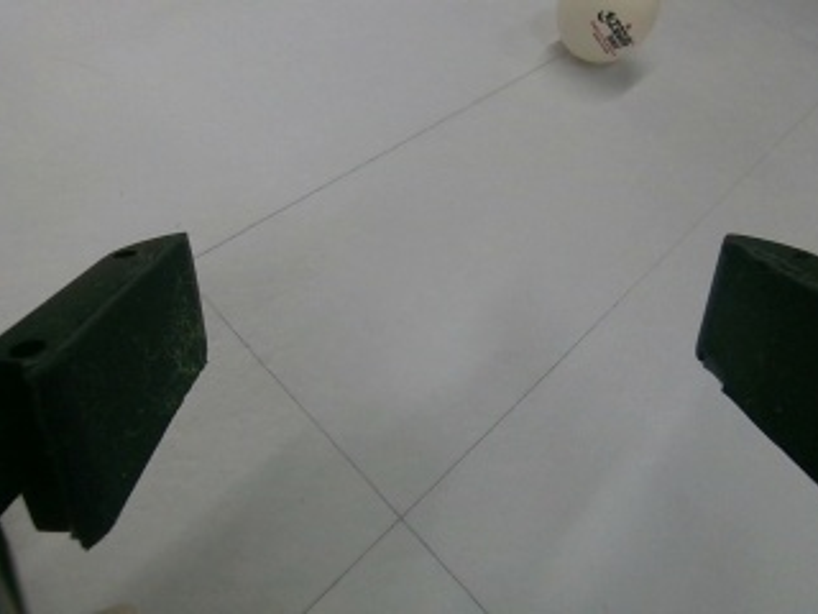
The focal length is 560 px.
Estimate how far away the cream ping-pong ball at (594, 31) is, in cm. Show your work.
True size ≈ 3.4 cm
Edge pixels: (561, 31), (648, 31)
Apparent size = 648 − 561 = 87 px
Distance = focal length × true size ÷ apparent size = 560 × 3.4 ÷ 87 = 21.9 cm
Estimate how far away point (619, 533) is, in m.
0.128
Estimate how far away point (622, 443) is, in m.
0.140
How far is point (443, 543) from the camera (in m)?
0.122
